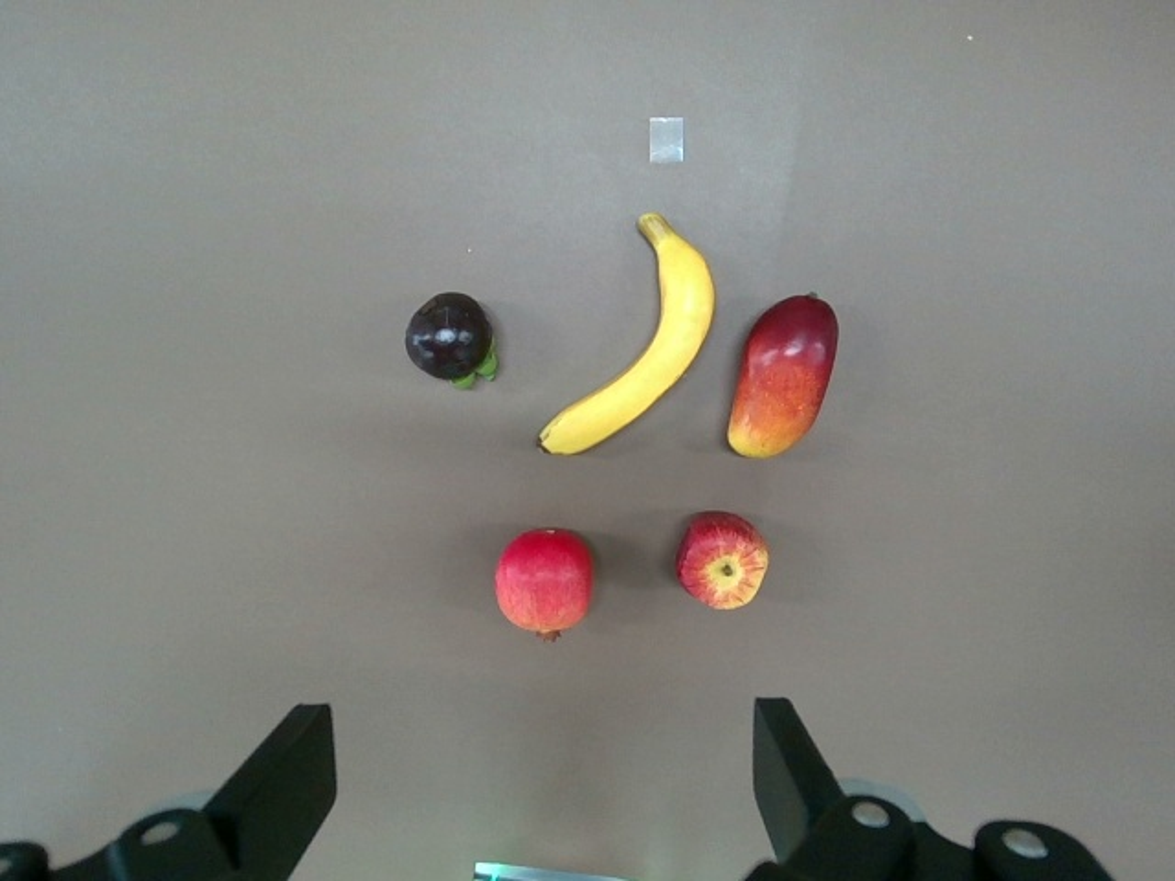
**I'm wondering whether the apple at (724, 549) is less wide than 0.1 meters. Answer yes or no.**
yes

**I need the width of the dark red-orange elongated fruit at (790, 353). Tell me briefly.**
The breadth of the dark red-orange elongated fruit at (790, 353) is about 5.9 centimeters.

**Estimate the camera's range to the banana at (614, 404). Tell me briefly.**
The distance between the lens and the banana at (614, 404) is 51.4 centimeters.

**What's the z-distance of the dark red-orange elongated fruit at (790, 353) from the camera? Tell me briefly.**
The distance between the lens and the dark red-orange elongated fruit at (790, 353) is 48.6 centimeters.

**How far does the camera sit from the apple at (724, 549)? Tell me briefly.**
Looking through the camera, the apple at (724, 549) is about 51.4 centimeters away.

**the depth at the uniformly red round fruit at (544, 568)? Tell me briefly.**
The camera is separated from the uniformly red round fruit at (544, 568) by 52.3 centimeters.

